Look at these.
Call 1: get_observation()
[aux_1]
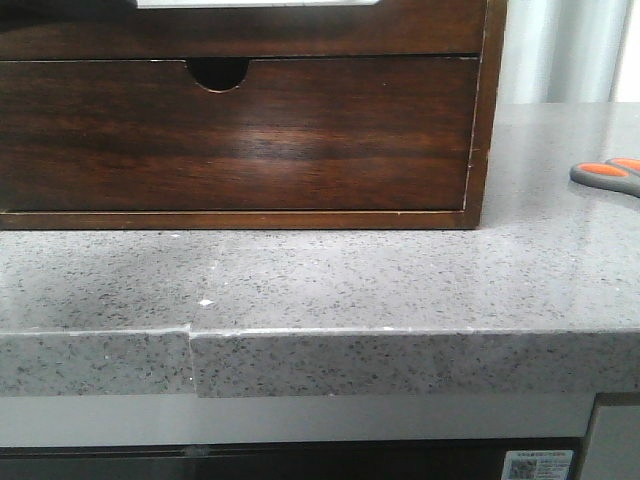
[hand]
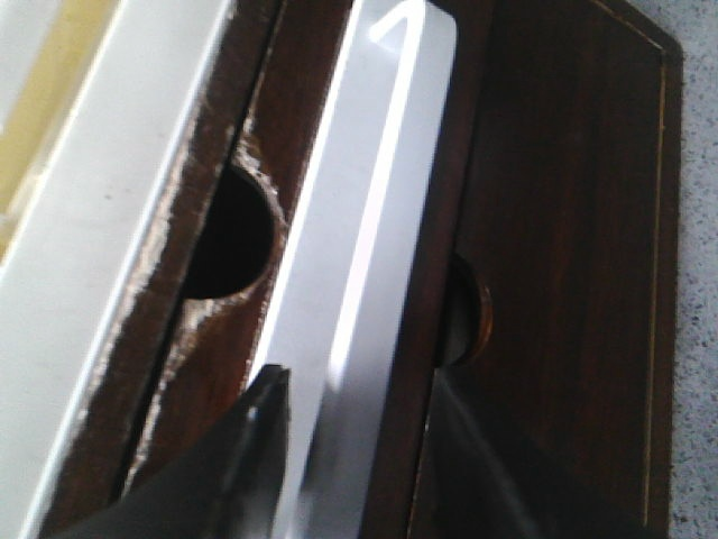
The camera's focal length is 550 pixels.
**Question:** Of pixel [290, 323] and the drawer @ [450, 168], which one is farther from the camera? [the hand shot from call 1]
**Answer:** The drawer @ [450, 168]

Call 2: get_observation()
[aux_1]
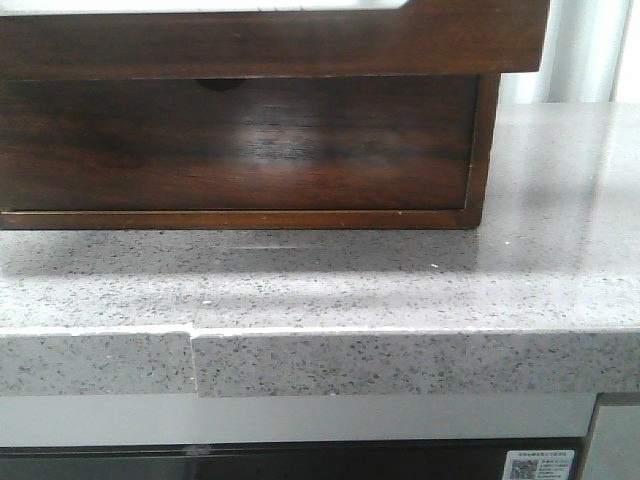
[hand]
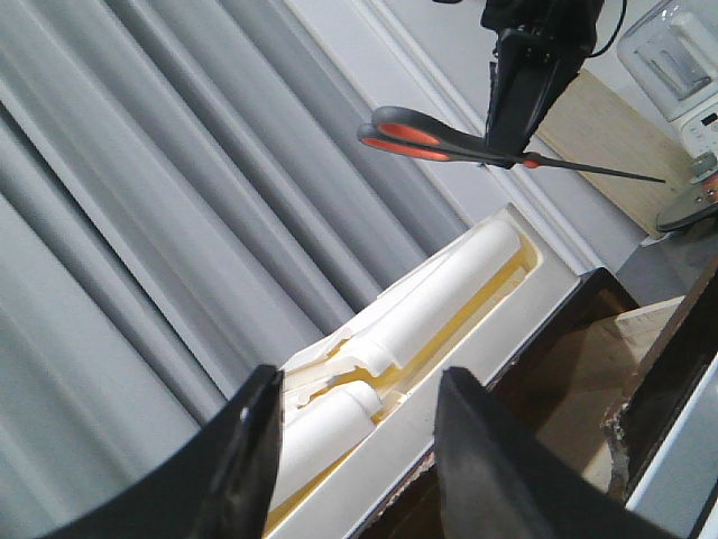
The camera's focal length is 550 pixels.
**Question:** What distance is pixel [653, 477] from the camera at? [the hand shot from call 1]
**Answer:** Roughly 21.0 cm

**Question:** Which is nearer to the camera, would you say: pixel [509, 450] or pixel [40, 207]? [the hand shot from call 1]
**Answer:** Pixel [509, 450]

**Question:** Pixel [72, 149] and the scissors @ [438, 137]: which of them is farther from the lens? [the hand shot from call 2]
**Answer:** Pixel [72, 149]

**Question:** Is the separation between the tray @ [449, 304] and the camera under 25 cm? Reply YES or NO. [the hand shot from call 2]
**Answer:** NO

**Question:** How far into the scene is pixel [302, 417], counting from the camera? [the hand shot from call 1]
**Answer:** Roughly 14.4 cm

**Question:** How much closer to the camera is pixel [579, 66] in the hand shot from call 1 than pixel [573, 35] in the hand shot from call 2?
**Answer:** 9.4 cm

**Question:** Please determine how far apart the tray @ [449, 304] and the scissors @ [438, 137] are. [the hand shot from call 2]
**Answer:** Roughly 10.4 cm

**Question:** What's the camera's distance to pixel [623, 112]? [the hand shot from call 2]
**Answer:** Roughly 125.8 cm

